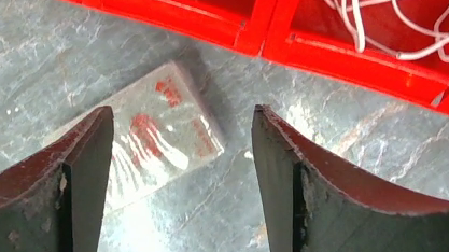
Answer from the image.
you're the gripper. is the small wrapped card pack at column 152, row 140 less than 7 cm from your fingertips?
No.
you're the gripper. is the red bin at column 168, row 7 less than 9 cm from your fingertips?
No.
